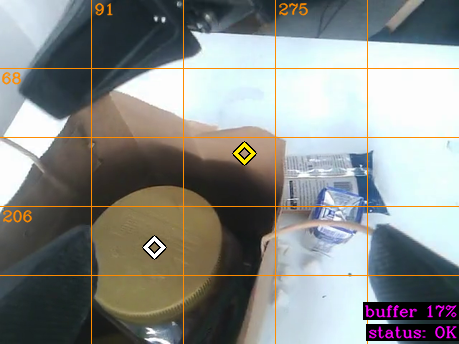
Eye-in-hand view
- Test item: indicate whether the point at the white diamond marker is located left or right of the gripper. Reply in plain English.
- The point at the white diamond marker? left.
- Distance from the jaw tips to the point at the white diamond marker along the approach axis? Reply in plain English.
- About 9.0 cm along the axis.
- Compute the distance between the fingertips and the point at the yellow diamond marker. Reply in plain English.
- 14.0 cm away.
